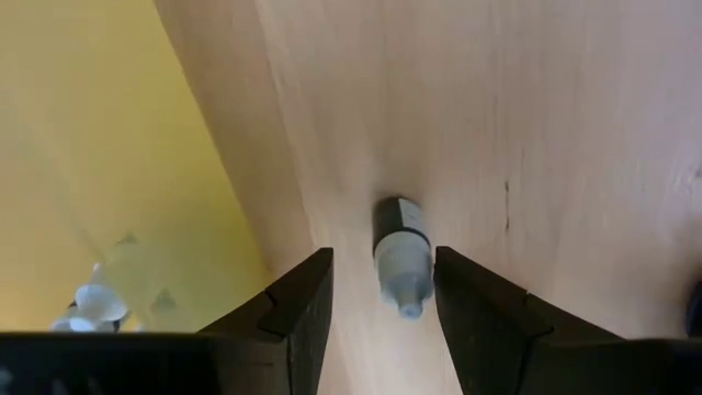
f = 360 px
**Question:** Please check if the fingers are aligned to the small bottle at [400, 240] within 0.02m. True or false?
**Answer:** true

